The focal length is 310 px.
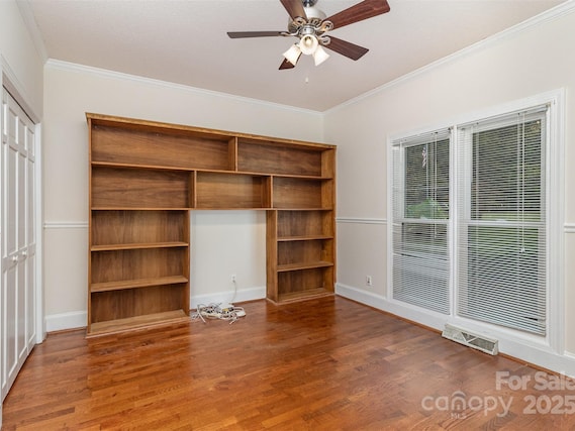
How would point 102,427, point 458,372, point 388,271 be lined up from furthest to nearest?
point 388,271, point 458,372, point 102,427

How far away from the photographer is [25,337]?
2442mm

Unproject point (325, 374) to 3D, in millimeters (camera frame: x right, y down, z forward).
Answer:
(283, 1188, 2344)

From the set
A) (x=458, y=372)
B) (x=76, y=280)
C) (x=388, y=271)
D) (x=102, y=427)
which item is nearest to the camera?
(x=102, y=427)

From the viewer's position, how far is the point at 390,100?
12.2ft

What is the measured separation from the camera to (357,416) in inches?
74.6

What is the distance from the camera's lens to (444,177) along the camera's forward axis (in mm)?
3223

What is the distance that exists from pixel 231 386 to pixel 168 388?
1.43 ft

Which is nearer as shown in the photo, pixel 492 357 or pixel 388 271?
pixel 492 357

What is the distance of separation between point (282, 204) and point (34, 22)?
120 inches

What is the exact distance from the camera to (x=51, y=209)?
305cm

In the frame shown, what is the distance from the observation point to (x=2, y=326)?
1.82 meters

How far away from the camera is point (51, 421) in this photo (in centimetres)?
176

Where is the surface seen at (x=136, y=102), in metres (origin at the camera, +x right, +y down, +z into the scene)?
(-1.70, -1.28, 3.47)

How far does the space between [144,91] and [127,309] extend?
2.44 metres

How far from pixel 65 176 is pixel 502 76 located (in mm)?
4195

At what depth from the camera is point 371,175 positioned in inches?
157

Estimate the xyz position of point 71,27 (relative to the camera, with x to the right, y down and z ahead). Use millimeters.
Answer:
(-1764, -1532, 2492)

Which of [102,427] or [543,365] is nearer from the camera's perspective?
[102,427]

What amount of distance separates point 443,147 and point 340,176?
4.95 feet

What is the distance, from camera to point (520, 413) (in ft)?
6.44

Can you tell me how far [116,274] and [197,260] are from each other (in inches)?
35.1
